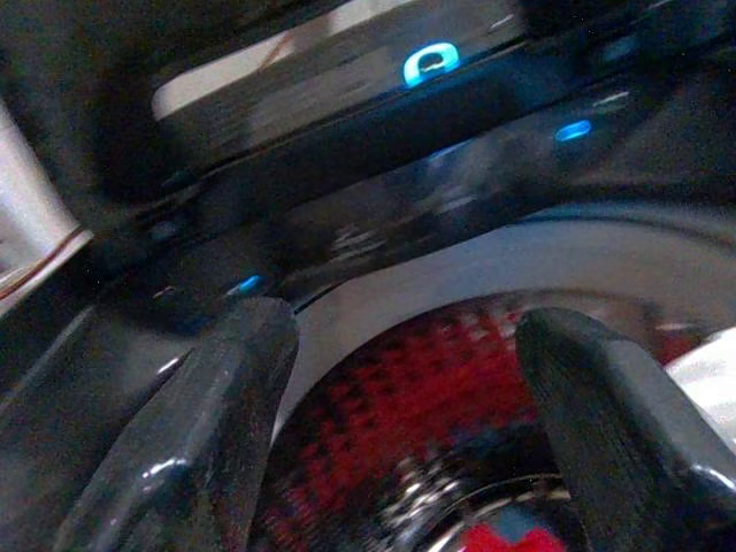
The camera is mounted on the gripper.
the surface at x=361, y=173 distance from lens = 14.7 inches
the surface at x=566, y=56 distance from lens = 12.8 inches
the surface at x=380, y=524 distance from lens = 24.7 inches
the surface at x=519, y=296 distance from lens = 18.0 inches
